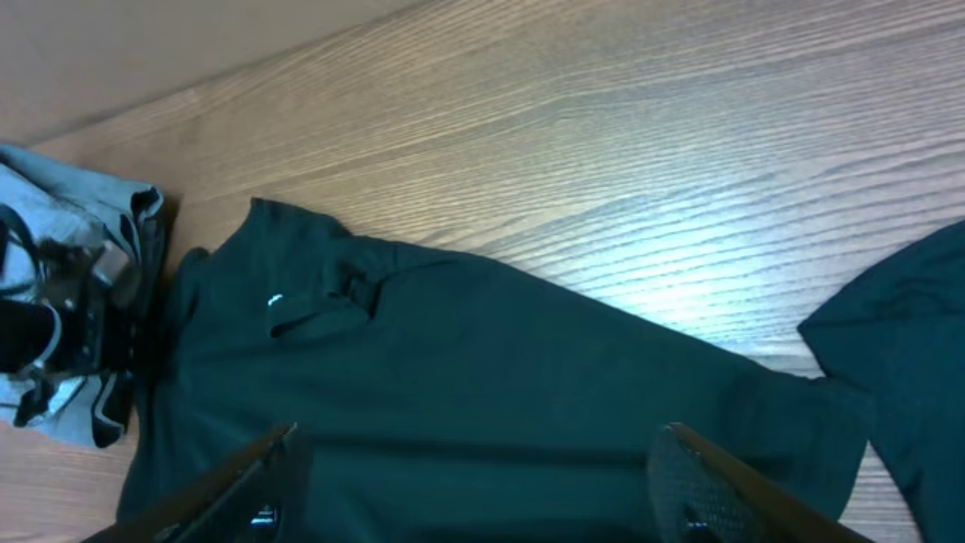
Could you estimate how far the black garment at (x=484, y=392) is from the camera, in inches? 15.9
